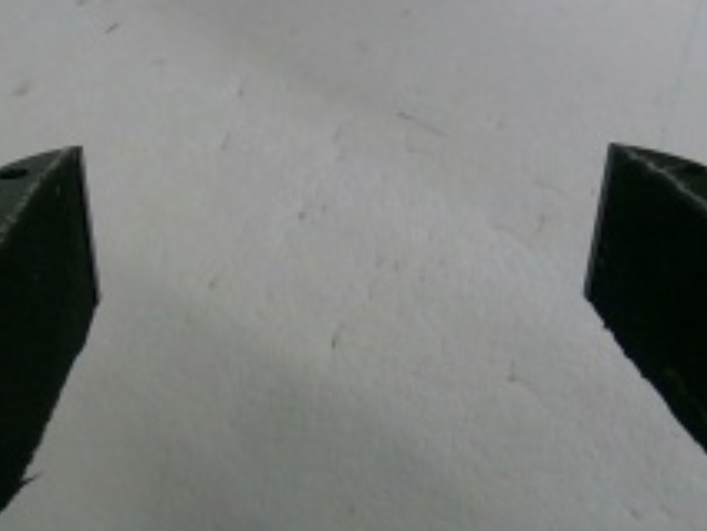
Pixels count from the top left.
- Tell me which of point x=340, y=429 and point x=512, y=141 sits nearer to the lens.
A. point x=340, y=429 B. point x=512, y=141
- A
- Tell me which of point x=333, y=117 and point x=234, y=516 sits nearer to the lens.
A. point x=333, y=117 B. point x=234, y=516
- B
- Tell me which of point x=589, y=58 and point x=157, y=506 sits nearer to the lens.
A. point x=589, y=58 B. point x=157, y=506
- B
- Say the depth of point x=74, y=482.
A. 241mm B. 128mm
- B
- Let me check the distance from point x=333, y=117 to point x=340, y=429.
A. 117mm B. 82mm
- B
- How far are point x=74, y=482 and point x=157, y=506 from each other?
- 16mm
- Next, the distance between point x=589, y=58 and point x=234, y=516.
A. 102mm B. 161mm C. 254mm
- B
